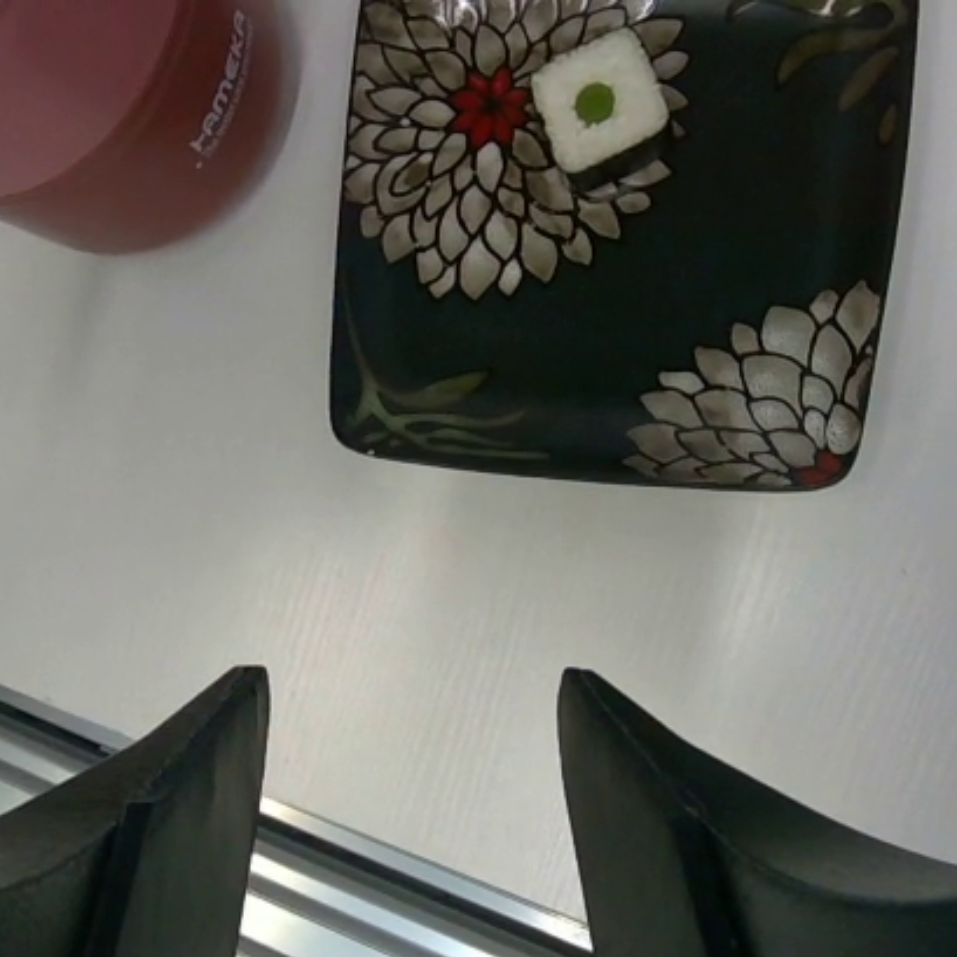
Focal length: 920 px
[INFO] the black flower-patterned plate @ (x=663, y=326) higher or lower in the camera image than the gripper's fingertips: higher
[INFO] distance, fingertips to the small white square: 25.3 cm
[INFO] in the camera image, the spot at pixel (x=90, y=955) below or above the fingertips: below
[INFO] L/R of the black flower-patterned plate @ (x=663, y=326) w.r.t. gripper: right
